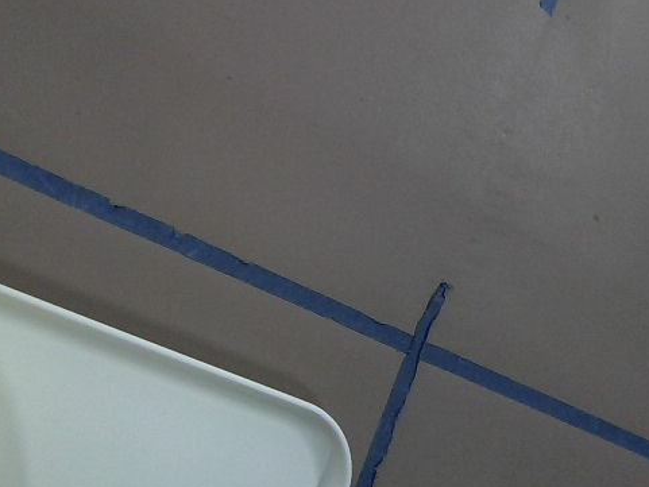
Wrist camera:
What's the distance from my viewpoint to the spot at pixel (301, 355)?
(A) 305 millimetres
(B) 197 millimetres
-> A
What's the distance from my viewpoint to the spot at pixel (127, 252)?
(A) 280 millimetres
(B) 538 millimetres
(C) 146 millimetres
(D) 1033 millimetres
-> A
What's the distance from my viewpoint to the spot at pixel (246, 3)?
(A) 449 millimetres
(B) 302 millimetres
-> B
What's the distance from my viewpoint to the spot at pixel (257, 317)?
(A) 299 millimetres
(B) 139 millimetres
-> A
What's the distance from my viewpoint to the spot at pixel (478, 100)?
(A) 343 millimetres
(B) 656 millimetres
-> A
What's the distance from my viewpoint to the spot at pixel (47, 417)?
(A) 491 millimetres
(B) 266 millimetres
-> B
